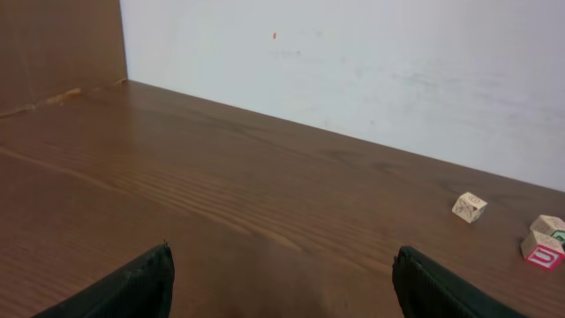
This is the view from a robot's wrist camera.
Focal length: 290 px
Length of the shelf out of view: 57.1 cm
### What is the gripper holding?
The gripper isn't holding anything.

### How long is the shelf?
57.1 cm

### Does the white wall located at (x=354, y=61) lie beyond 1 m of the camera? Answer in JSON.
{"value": false}

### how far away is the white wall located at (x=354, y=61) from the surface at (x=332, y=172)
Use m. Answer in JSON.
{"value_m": 0.220}

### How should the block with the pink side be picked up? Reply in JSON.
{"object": "block with pink side", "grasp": "close the fingers on two opposite flat sides", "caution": "avoid bumping the block right beside it"}

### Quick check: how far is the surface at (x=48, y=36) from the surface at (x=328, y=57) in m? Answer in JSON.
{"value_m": 0.504}

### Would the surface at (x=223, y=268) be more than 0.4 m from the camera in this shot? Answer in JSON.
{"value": false}

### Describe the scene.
A mostly bare brown surface stretches back to a plain white wall, with a brown upright panel at the left. A few small pale blocks sit toward the right, one showing a bright pink side. Two dark gripper fingers reach in from the bottom edge.

